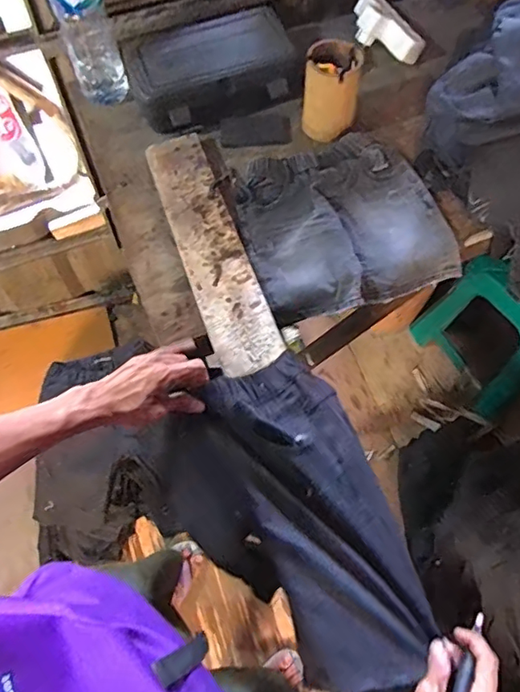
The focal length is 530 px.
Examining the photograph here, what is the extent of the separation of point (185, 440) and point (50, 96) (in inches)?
34.61

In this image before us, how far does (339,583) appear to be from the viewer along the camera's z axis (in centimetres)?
60.2

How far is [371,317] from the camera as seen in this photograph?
3.405 ft

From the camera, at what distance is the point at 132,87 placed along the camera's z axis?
1011 millimetres

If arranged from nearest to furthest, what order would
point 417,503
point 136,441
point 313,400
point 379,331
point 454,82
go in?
point 313,400 < point 454,82 < point 136,441 < point 417,503 < point 379,331

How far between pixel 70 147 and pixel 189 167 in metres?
0.542

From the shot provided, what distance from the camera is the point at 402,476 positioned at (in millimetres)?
1551

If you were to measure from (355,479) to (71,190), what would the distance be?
1.179 meters

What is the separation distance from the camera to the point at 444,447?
1548 mm

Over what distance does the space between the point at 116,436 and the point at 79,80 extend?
797 mm

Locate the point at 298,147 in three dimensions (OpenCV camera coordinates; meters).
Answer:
(0.070, -0.362, 0.963)

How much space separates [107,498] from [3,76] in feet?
3.270

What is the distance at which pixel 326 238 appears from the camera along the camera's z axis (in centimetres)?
84.6

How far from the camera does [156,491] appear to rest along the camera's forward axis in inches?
55.85

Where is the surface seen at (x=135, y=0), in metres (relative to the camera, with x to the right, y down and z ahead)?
(-0.243, -0.674, 1.030)

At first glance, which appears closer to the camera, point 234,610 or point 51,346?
point 234,610

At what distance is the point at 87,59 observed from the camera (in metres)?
0.996

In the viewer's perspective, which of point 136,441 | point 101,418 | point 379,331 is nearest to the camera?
point 101,418

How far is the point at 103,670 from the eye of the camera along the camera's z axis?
15.83 inches

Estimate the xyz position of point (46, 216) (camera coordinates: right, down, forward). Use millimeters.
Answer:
(-593, -362, 1480)

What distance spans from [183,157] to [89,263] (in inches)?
32.82

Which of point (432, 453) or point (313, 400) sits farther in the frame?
point (432, 453)

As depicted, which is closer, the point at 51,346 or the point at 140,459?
the point at 140,459
